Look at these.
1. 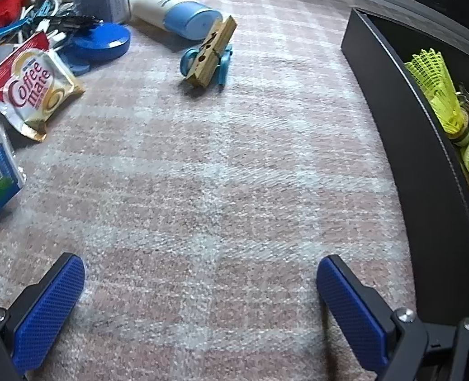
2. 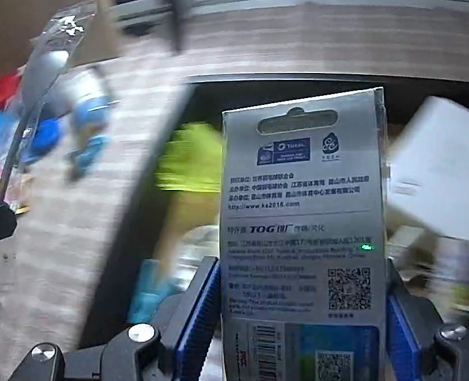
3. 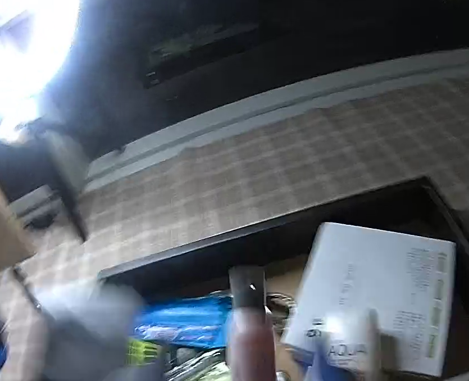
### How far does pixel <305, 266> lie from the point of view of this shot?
0.317 metres

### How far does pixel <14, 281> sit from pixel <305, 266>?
0.445 metres

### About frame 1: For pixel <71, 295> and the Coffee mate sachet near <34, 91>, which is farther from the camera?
The Coffee mate sachet near <34, 91>

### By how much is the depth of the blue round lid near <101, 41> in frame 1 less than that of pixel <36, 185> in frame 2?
0.203 metres

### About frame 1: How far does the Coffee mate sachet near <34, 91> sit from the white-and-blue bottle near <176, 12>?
0.131 metres

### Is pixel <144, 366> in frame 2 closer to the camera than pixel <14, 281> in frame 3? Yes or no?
Yes

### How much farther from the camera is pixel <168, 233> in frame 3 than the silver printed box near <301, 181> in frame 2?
0.303 metres

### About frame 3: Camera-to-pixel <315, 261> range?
0.280 metres

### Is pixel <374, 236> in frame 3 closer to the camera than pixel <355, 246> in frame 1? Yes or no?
No

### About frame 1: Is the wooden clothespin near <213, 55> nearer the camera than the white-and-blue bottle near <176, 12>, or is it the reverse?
The wooden clothespin

